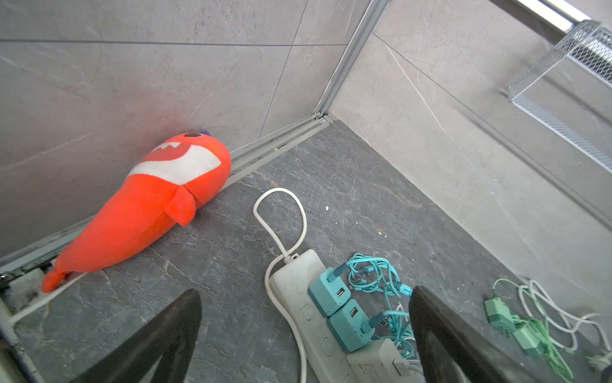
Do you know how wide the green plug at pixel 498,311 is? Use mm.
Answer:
approximately 50 mm
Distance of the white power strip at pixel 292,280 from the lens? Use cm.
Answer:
approximately 28.7 cm
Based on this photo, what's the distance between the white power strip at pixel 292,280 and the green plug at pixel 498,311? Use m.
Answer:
approximately 0.454 m
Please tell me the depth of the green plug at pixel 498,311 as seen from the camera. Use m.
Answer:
approximately 0.436 m
